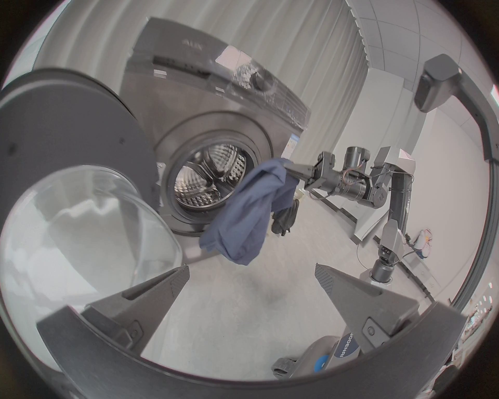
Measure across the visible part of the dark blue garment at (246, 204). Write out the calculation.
Real size ≈ 11.0 cm
Edge pixels: (232, 194), (269, 221)
Size in the image = √((269 − 232)² + (221 − 194)²) = 46 px
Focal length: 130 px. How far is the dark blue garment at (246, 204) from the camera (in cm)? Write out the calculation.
Distance from the camera = focal length × real size ÷ size in the image = 130 × 11.0 ÷ 46 = 31.1 cm
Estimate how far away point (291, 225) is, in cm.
108.1
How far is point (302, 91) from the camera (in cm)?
99.0
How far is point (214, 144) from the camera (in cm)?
32.4
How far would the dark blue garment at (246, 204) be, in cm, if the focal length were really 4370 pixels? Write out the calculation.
Distance from the camera = focal length × real size ÷ size in the image = 4370 × 11.0 ÷ 46 = 1045.0 cm
